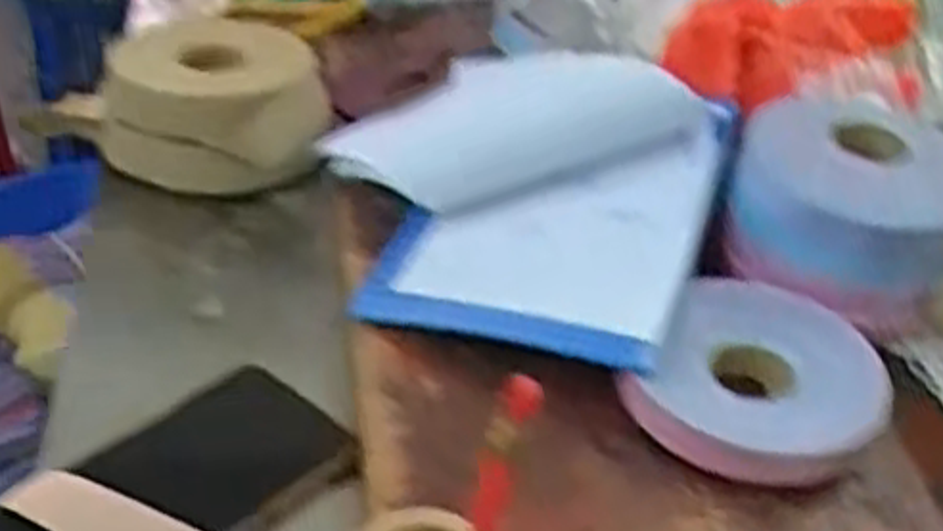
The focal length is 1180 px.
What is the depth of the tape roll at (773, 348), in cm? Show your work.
Opposite edges: (690, 280), (883, 432)
Real size ≈ 11.0 cm
Size in pixels = √((883 - 690)² + (432 - 280)²) = 246 px
Depth = focal length · real size / size in pixels = 1180 · 11.0 / 246 = 52.8 cm
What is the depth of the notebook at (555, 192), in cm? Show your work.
Opposite edges: (320, 148), (732, 148)
Real size ≈ 20.6 cm
Size in pixels = 732 - 320 = 412 px
Depth = focal length · real size / size in pixels = 1180 · 20.6 / 412 = 59.0 cm
